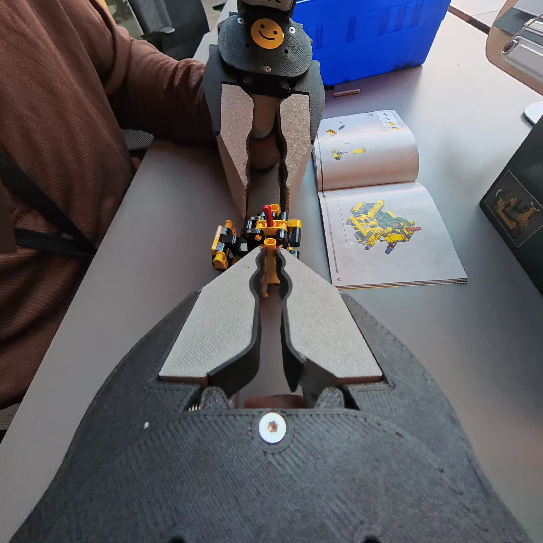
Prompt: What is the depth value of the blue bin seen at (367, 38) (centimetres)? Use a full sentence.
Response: The depth of the blue bin seen at (367, 38) is 33.3 cm.

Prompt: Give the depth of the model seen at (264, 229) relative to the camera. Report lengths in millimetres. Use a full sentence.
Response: The model seen at (264, 229) lies at roughly 158 mm from the camera.

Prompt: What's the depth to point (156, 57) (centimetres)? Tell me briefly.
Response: The distance between the lens and point (156, 57) is 30.6 cm.

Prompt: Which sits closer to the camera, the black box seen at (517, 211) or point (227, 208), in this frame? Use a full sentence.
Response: For the black box seen at (517, 211) versus point (227, 208), closer to the camera is the black box seen at (517, 211).

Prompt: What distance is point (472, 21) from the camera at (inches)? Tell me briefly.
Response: Measured from the camera, point (472, 21) is 17.6 in away.

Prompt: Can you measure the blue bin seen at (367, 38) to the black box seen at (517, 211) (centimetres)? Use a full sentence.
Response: Between the blue bin seen at (367, 38) and the black box seen at (517, 211), the distance is 33.9 cm.

